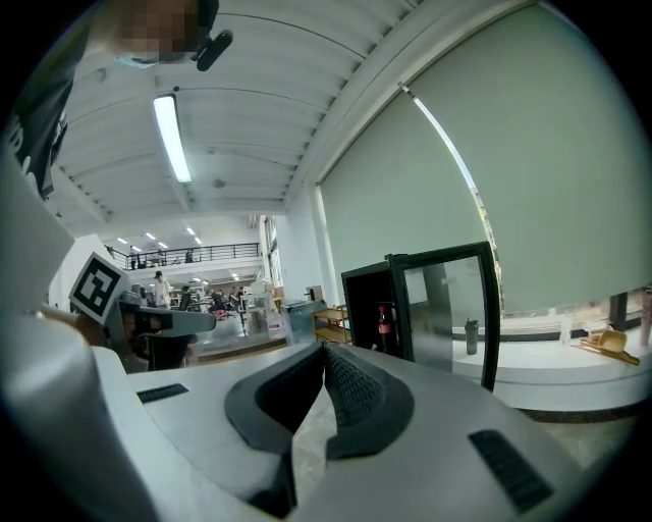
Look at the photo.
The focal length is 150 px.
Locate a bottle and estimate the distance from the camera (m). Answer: (x=385, y=329), 0.7 meters
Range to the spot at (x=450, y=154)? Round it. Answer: about 0.8 meters
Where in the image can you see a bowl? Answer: I can't tell, because I don't see any bowl.
